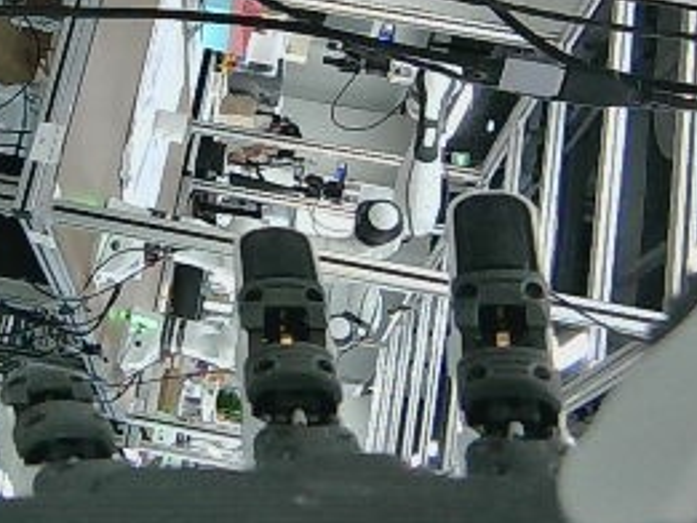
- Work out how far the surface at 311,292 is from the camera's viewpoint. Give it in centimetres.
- About 24.2 cm
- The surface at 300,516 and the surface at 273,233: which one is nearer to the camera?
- The surface at 300,516
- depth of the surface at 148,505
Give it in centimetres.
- About 10.6 cm
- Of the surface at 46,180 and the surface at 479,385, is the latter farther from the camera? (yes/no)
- No
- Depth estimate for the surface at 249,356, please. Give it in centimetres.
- About 23.3 cm
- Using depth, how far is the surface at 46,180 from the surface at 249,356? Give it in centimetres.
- About 199.6 cm
